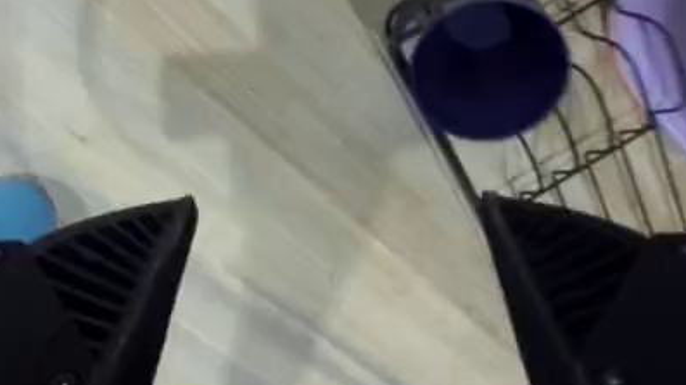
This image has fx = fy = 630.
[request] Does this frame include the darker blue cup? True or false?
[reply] True
